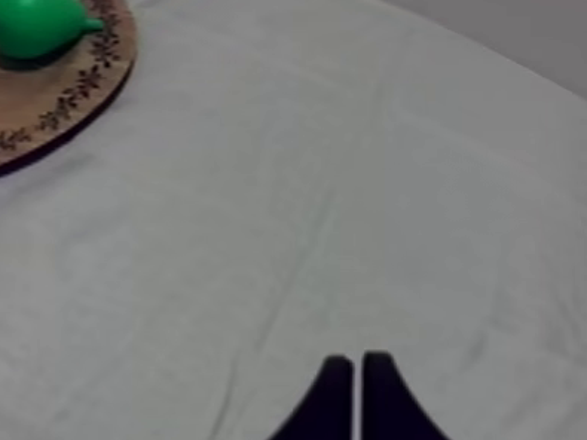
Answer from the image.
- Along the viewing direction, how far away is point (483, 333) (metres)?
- 0.317 m from the camera.
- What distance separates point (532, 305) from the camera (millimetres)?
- Maybe 338 mm.
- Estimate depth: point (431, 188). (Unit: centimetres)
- 40.4 cm from the camera.
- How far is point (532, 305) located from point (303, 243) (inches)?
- The distance is about 5.9 in.
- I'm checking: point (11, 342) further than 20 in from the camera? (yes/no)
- No.
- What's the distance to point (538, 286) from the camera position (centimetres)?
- About 35.0 cm.
